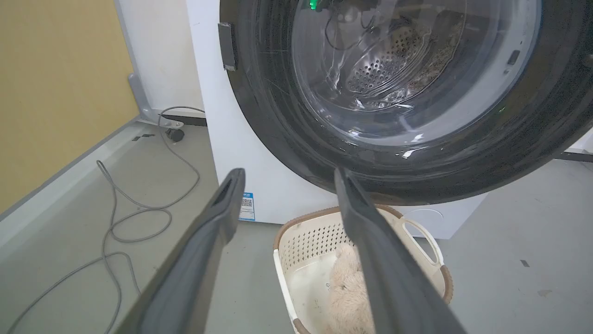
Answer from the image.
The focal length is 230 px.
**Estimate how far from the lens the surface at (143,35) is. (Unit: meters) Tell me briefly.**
The z-distance from the camera to the surface at (143,35) is 0.842m.

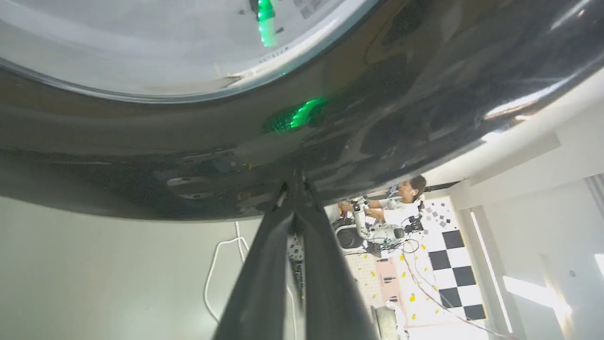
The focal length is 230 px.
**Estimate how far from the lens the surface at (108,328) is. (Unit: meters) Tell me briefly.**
The z-distance from the camera to the surface at (108,328) is 0.452m.

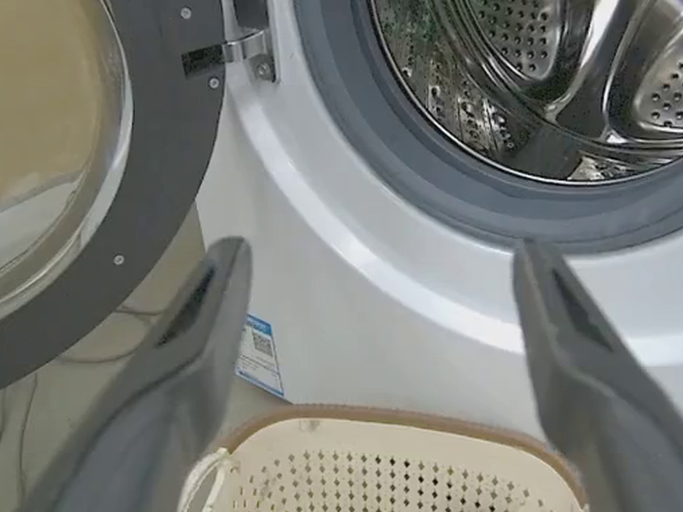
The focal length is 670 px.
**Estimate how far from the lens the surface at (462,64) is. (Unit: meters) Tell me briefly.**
The z-distance from the camera to the surface at (462,64) is 0.808m.

